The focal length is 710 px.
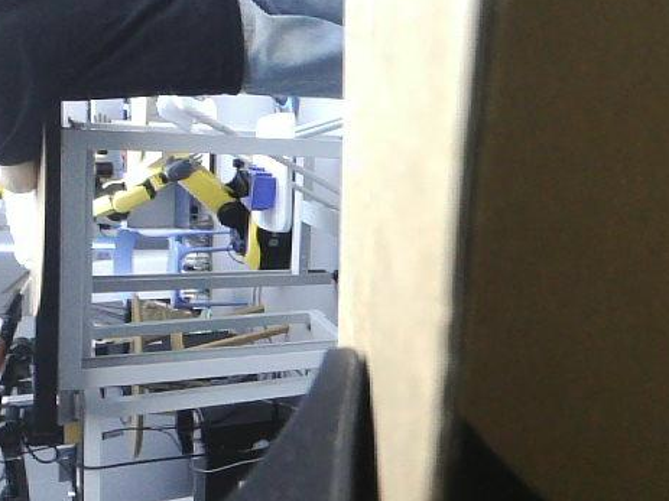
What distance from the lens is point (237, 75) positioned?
1.170 m

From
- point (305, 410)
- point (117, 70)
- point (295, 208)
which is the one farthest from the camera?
point (295, 208)

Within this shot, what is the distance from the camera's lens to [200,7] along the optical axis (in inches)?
43.54

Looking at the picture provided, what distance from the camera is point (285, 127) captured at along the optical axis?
200.8cm

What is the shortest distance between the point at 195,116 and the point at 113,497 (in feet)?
3.400

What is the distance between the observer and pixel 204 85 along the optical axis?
1.161 m

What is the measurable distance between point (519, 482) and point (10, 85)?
1.106 m

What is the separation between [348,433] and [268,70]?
45.19 inches

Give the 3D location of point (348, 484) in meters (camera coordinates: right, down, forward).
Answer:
(0.002, 0.025, 0.079)

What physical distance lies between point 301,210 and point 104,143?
1072 mm

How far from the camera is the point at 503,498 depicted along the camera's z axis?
7.2 cm

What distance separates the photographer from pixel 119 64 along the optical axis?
108.3 cm

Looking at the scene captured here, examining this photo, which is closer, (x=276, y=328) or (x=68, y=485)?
(x=68, y=485)

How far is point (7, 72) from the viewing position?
102.8 cm

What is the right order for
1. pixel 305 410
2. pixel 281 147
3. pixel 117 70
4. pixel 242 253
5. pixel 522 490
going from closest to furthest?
pixel 522 490
pixel 305 410
pixel 117 70
pixel 281 147
pixel 242 253

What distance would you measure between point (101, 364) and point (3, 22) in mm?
721

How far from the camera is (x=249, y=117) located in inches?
87.54

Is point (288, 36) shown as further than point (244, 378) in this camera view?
No

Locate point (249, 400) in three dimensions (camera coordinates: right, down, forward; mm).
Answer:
(-206, 365, 1777)

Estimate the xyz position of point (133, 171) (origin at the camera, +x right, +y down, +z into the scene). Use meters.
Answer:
(-0.758, -0.303, 2.739)

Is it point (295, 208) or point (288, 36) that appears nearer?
point (288, 36)

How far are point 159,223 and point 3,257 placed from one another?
2.520 ft

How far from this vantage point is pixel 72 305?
4.361ft
